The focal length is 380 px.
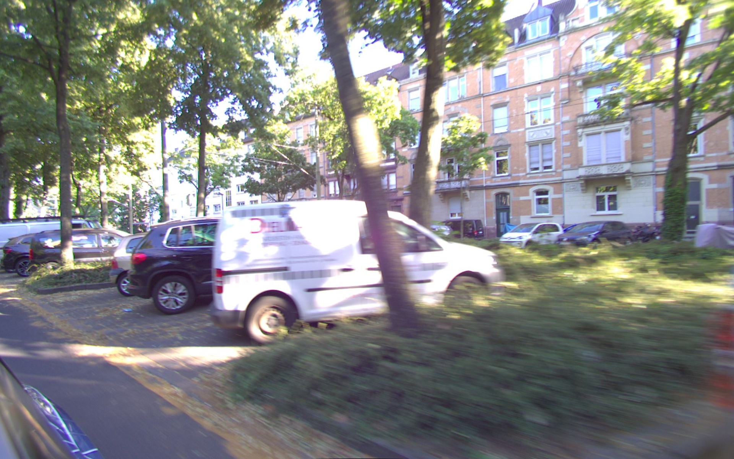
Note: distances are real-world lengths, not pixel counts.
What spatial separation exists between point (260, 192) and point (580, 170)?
85.4 feet

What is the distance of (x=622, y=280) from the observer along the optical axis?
204 inches

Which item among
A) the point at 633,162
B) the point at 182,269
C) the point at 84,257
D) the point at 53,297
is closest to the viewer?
the point at 182,269

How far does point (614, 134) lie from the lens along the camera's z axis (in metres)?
28.2

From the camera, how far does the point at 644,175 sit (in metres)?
27.7

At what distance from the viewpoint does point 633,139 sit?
28.1 m

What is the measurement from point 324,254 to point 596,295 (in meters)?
3.13

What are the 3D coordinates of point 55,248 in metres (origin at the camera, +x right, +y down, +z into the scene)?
(-10.18, 0.67, 12.69)

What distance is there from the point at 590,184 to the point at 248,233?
31.9m

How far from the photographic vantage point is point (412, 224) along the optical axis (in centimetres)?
527

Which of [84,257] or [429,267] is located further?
[84,257]

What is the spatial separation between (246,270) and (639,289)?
455cm

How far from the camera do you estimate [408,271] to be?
16.7 ft

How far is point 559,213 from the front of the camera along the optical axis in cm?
3138

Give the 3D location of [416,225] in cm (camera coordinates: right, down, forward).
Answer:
(76, -4, 525)

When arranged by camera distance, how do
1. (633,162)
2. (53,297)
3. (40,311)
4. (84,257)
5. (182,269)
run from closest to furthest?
(182,269) < (40,311) < (53,297) < (84,257) < (633,162)

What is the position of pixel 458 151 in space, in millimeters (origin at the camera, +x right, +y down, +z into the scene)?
(9288, -7132, 36615)

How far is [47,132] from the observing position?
18187 mm

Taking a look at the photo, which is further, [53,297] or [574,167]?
[574,167]

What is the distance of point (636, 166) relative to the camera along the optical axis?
28.0 meters

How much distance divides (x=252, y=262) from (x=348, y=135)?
225cm

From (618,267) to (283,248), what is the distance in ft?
18.1

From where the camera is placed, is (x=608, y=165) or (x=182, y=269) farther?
(x=608, y=165)
